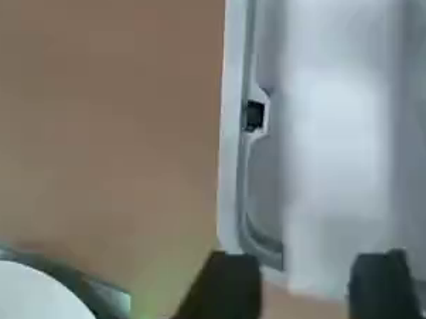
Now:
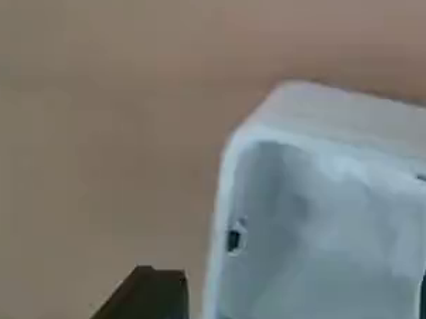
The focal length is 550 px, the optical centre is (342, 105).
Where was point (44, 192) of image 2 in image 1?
[56, 81]
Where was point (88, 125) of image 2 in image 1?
out of view
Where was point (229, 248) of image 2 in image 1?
[247, 126]
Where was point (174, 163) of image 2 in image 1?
[201, 40]
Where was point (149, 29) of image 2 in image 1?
out of view
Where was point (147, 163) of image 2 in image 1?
[169, 41]
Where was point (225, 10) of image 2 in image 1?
out of view
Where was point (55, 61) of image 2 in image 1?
out of view
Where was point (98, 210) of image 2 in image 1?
[117, 103]
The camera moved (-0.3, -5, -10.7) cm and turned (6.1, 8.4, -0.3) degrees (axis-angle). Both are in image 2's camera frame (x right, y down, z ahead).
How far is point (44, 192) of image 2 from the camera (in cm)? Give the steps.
In image 1: (56, 81)
Lens distortion: small
Without the rotation = (56, 81) rotated by (-6.1, -8.4, 0.3) degrees = (-56, 138)
Parallax in x = -56 − 44 = -100 px
Pixels from centre = -56 − 342 = -398 px
Depth = (focal length × move right − pixels from centre × move ahead) ÷ parallax = (550 × (-0.3) − (-398) × (-10.7)) ÷ (-100) = (-165 − 4258.6) ÷ (-100) = -4423.6 ÷ (-100) = 44.2 cm
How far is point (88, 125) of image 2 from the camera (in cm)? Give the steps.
In image 1: out of view, so can't triangulate
Estimated depth ≈ 42.2 cm
